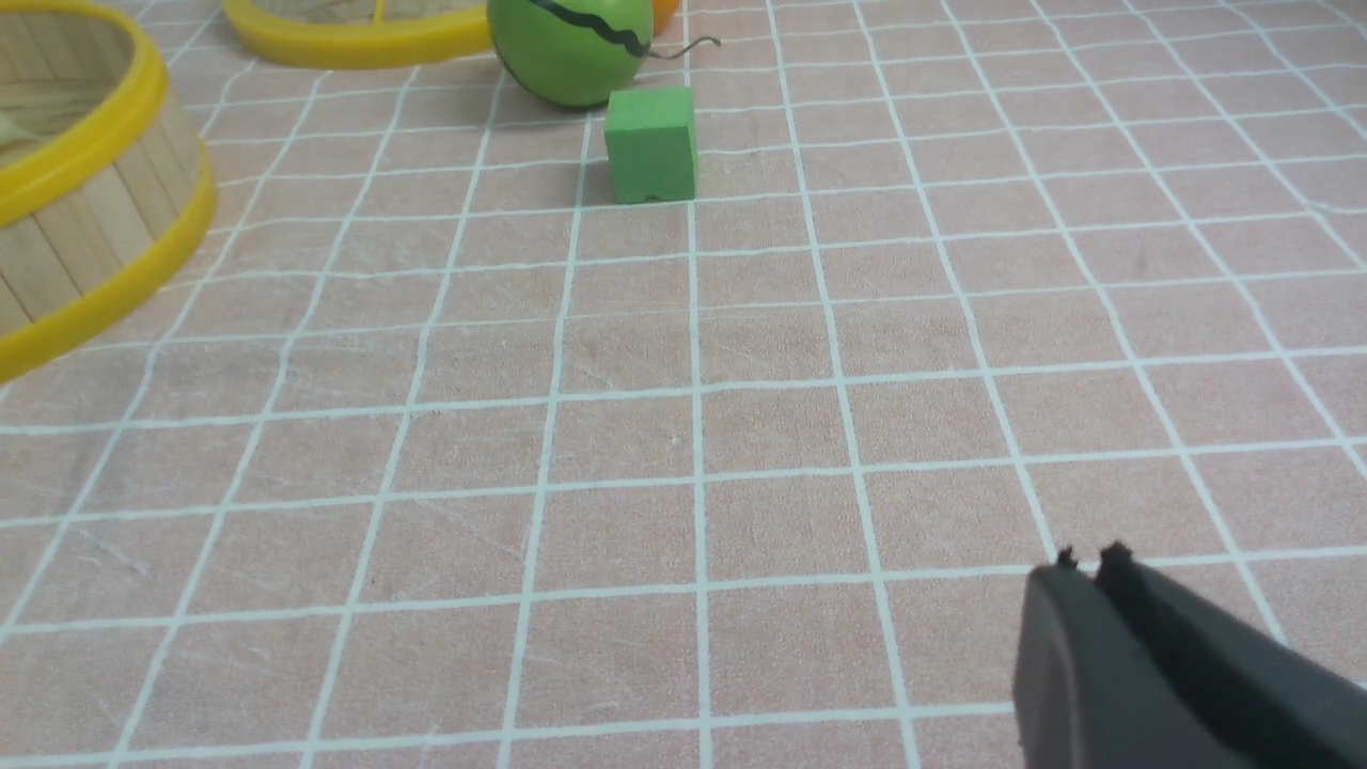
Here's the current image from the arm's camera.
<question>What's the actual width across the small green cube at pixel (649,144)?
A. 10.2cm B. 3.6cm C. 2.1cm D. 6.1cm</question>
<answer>B.</answer>
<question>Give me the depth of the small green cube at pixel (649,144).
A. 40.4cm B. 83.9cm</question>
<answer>A.</answer>
